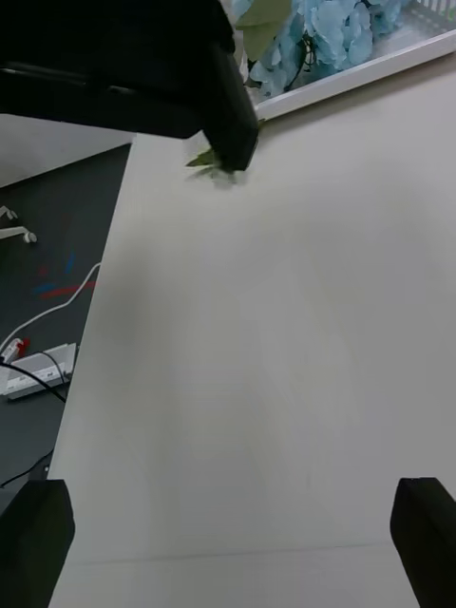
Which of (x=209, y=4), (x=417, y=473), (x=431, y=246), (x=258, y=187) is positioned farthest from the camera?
(x=258, y=187)

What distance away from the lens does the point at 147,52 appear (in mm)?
161

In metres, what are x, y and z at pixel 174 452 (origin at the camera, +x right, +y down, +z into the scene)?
(-0.038, 0.114, 0.289)

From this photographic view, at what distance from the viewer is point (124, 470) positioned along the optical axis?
0.964ft

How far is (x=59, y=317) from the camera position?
1624mm

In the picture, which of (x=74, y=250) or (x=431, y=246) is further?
(x=74, y=250)

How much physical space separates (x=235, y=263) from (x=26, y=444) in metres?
1.206

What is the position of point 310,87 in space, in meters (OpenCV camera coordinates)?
(0.114, -0.286, 0.486)

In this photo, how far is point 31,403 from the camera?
1.349 m

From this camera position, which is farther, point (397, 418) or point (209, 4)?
point (397, 418)

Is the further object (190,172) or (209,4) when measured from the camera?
(190,172)

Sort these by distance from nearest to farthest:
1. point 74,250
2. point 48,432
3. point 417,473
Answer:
point 417,473 → point 48,432 → point 74,250

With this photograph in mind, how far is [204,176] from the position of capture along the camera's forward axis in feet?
1.689

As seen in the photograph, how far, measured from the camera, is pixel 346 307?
1.041 ft

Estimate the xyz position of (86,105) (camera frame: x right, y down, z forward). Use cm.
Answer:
(-6.3, -9.2, 17.1)

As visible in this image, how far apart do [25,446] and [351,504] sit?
130.9cm

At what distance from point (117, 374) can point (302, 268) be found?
0.668 ft

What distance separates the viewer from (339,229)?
37.3 centimetres

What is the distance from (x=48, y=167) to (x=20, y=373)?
1.741 m

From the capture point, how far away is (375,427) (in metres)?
0.253

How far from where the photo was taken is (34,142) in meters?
2.395

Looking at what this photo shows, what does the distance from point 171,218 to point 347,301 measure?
10.23 inches

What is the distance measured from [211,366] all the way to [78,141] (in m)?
2.532
